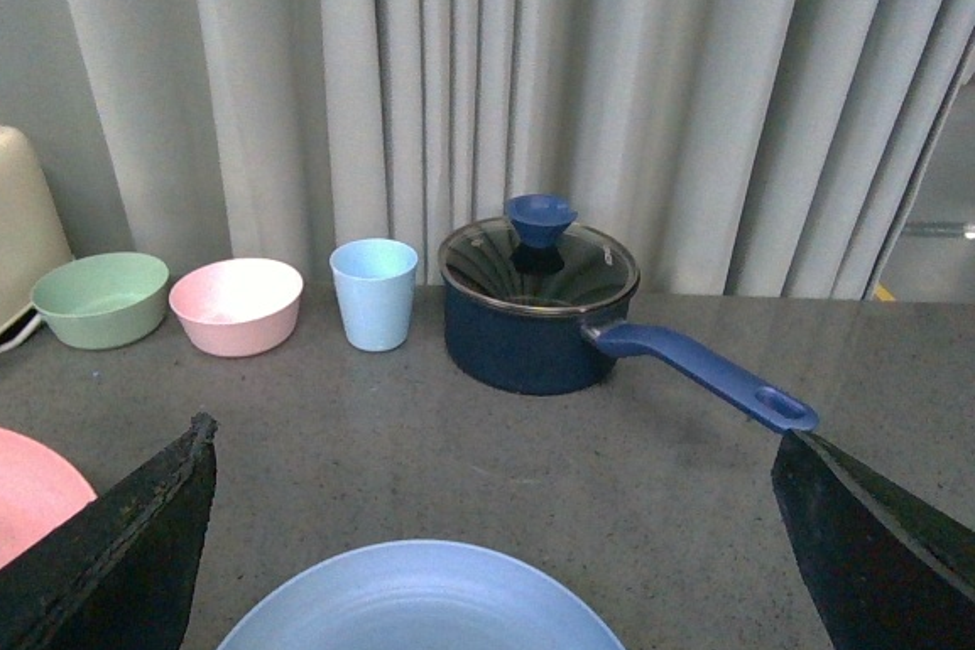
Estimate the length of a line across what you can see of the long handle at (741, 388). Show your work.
Actual size ~ 15.4 cm
Edge pixels: (608, 328), (817, 423)
Size in the image = sqrt((817 - 608)**2 + (423 - 328)**2) = 230 px
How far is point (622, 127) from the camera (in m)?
0.609
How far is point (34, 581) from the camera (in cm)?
6.7
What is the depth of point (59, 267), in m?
0.665
